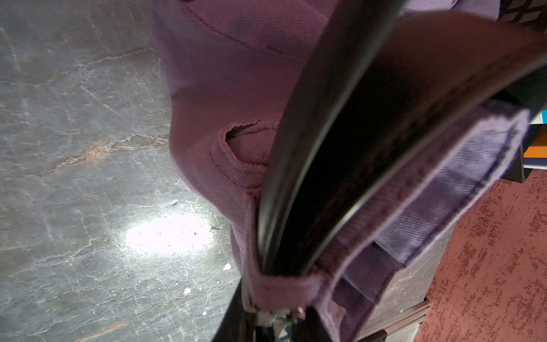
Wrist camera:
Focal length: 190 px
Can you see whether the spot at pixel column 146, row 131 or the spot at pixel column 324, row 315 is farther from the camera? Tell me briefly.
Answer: Farther: the spot at pixel column 146, row 131
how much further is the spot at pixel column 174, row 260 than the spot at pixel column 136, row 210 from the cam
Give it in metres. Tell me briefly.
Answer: Something like 0.028 m.
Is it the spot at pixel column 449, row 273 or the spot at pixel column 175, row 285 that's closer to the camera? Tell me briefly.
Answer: That would be the spot at pixel column 175, row 285.
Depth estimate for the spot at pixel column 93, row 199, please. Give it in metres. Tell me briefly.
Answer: The spot at pixel column 93, row 199 sits about 0.156 m away.
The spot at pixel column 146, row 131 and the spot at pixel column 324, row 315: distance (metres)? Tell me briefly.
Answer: approx 0.170 m
